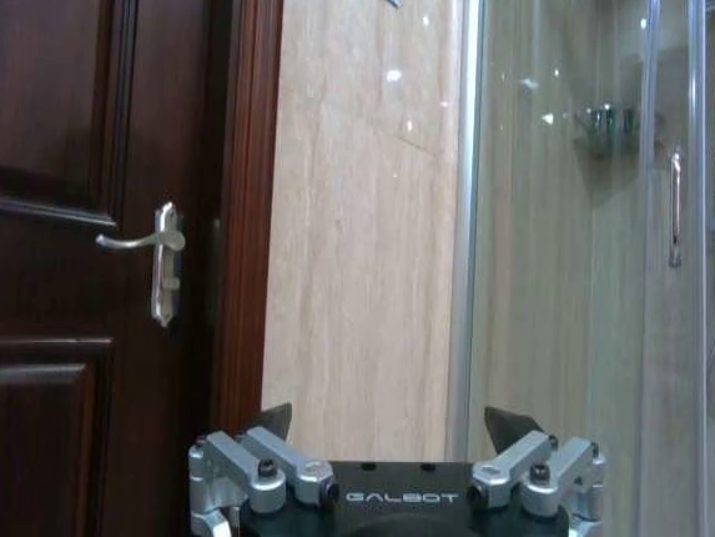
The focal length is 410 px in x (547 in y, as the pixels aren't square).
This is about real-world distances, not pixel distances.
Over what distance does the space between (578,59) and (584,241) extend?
506 millimetres

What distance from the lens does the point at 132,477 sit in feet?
2.069

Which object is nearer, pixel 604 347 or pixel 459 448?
pixel 459 448

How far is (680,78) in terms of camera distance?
2.317 ft

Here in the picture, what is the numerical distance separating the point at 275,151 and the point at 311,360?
0.278m

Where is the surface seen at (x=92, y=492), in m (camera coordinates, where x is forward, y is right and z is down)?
(0.600, -0.389, 0.248)

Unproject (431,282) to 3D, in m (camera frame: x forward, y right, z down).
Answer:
(0.933, 0.171, 0.024)

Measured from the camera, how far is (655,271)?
694mm

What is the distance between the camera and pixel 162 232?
62.2 cm

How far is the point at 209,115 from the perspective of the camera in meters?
0.689

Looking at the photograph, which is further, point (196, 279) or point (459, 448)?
point (459, 448)

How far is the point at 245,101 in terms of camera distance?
0.641 m

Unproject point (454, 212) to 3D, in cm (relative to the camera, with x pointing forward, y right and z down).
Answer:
(98.9, 23.9, -10.3)

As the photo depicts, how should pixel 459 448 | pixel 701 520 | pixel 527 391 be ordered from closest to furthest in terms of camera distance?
pixel 701 520, pixel 459 448, pixel 527 391

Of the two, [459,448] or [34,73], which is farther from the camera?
[459,448]

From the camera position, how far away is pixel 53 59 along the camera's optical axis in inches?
22.84

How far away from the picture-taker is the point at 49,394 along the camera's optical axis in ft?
1.872

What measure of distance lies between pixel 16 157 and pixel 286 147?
1.203ft

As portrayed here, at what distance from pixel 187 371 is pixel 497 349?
793mm

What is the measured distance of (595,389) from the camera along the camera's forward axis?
1484 millimetres

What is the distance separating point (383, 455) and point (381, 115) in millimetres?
527

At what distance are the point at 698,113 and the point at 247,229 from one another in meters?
0.784

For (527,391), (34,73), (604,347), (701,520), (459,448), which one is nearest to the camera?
(34,73)
